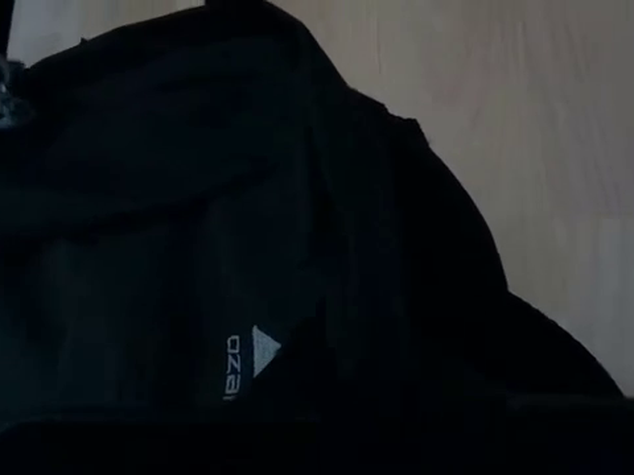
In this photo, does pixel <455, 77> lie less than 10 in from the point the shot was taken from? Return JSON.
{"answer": true}
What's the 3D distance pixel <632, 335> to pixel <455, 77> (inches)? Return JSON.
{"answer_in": 4.7}
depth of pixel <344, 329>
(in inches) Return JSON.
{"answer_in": 3.4}
